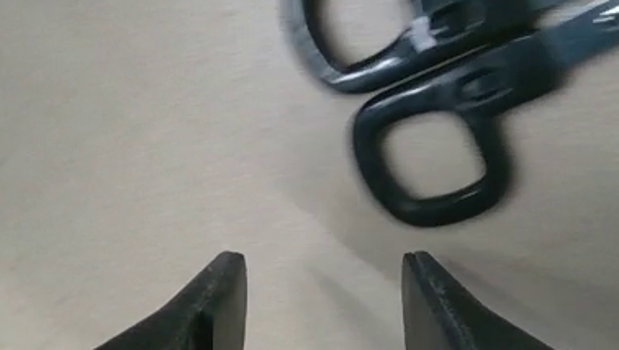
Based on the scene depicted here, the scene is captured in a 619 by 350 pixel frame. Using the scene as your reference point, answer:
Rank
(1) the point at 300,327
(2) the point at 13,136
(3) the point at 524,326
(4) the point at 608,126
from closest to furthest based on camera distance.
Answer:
(4) the point at 608,126, (3) the point at 524,326, (1) the point at 300,327, (2) the point at 13,136

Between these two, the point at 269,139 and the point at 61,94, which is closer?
the point at 269,139

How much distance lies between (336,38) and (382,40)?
0.034 feet

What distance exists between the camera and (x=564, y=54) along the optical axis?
0.130 meters

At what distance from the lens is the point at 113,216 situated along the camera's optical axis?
201 mm

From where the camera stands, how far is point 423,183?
6.01 inches

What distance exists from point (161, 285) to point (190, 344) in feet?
0.362

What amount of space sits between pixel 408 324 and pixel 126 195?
93 millimetres

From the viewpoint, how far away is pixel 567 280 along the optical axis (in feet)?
0.475

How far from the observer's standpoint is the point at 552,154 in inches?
5.43

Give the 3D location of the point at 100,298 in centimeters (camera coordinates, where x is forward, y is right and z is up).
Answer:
(21.6, -6.3, -3.7)

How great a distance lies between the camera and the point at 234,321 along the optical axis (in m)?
0.129

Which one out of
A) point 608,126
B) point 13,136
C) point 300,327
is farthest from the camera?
point 13,136

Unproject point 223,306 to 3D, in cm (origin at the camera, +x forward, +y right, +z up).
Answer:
(11.5, -1.4, -2.1)

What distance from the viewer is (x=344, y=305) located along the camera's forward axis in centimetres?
17.4

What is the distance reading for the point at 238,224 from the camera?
0.181 meters

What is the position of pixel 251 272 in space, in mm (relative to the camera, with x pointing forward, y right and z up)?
(184, -15, -25)

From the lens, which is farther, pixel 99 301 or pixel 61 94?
pixel 99 301

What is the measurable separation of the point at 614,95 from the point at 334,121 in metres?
0.058

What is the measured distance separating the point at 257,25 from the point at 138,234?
0.073 metres

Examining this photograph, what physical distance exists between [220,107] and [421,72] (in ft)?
0.170

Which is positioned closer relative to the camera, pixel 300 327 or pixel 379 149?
pixel 379 149

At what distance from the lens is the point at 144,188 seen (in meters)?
0.192
